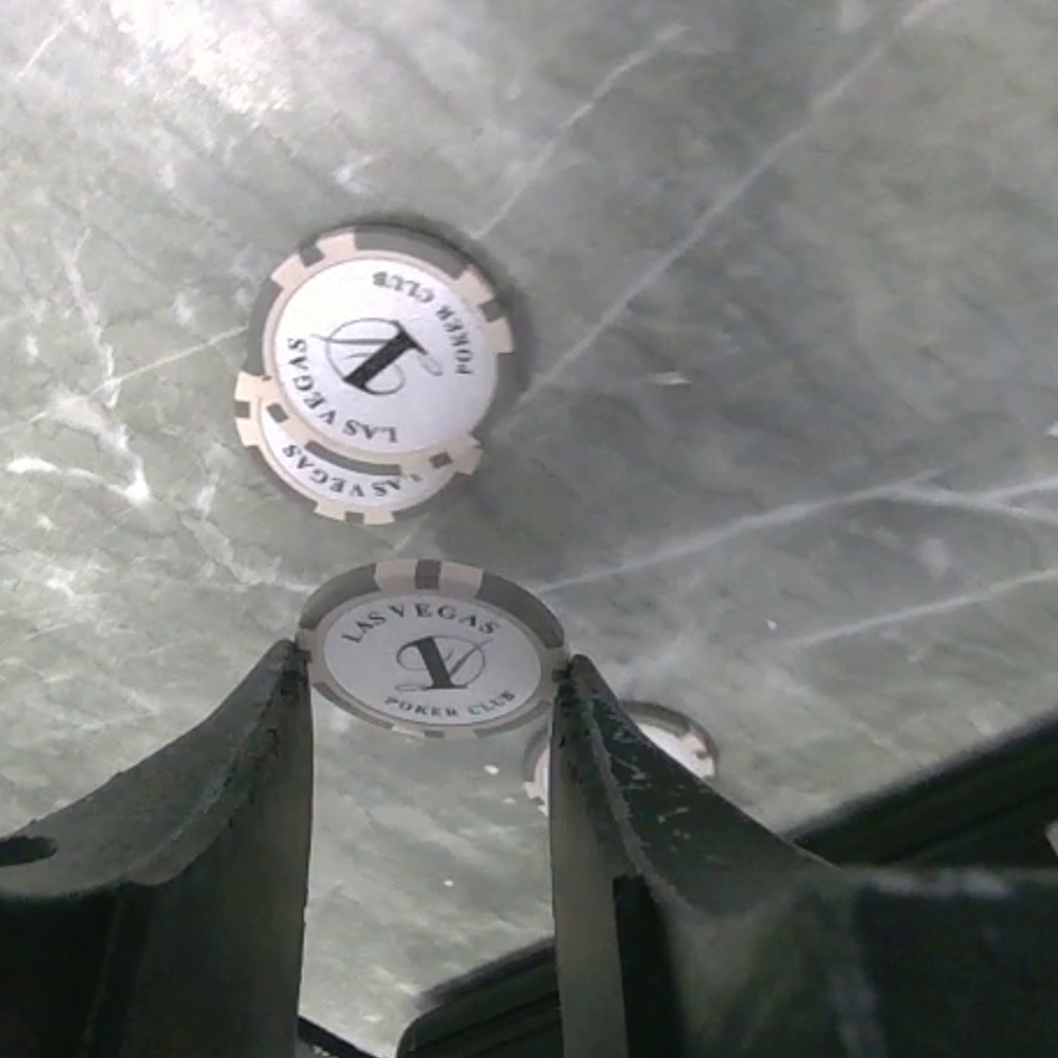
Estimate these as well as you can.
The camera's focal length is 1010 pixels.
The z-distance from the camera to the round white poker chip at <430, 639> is 0.14 metres.
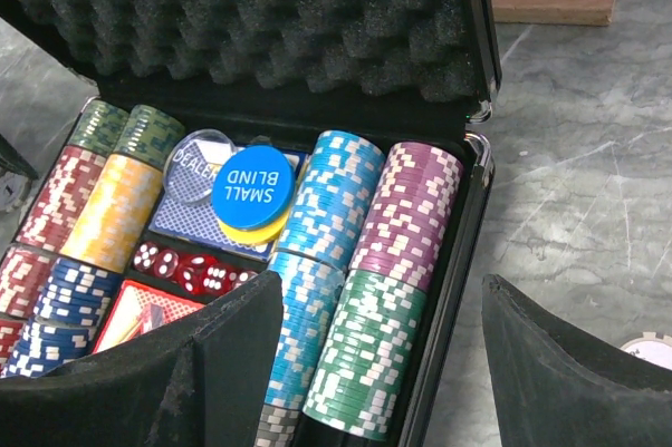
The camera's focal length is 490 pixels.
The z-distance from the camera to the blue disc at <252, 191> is 0.27 metres.
